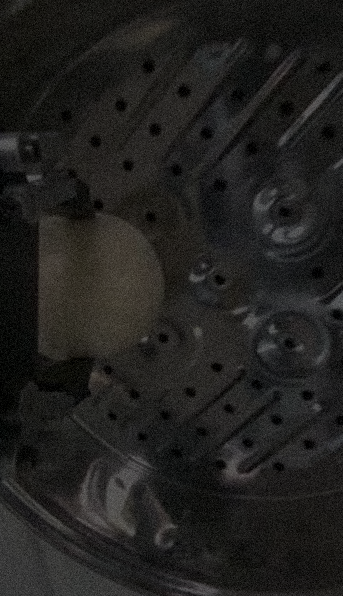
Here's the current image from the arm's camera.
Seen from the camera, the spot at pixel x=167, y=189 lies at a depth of 9.6 inches.
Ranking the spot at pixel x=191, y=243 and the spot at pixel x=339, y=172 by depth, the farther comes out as the spot at pixel x=191, y=243.
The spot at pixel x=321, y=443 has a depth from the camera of 10.4 inches.
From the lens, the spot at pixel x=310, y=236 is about 9.1 inches away.
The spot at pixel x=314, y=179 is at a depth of 8.7 inches.
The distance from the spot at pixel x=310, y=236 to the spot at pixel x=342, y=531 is 6.0 inches.
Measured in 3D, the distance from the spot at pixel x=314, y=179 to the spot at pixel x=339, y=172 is 0.5 inches.
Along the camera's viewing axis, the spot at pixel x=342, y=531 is 9.4 inches out.
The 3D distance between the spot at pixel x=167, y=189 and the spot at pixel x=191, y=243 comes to 1.2 inches.
